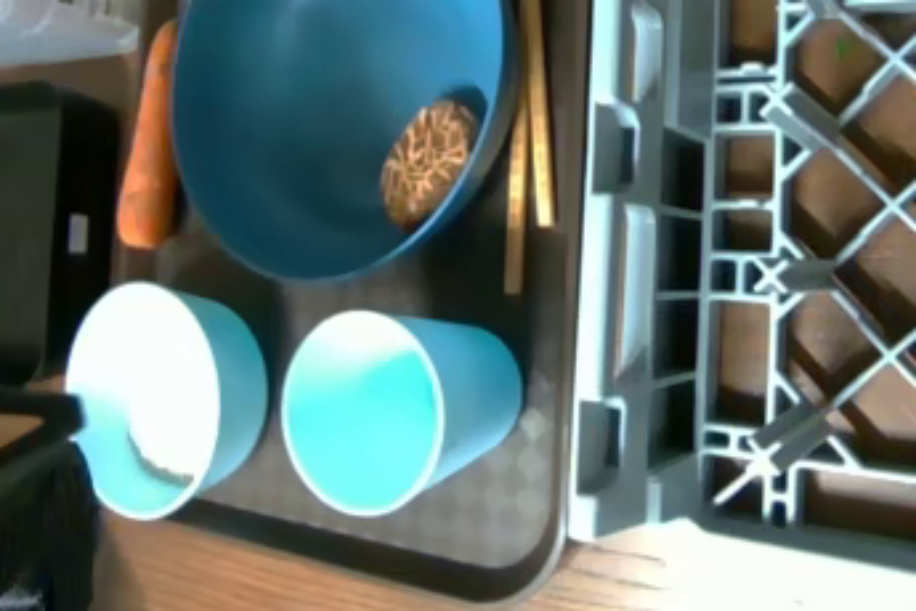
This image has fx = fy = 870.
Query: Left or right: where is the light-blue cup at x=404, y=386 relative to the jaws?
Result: left
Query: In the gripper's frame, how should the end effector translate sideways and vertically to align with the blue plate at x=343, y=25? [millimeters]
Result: left by 113, down by 35
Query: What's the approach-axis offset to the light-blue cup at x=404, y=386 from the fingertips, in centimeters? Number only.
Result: 25.0
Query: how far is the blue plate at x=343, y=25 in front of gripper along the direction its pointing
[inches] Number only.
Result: 15.0
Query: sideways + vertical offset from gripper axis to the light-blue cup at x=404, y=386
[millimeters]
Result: left by 69, down by 171
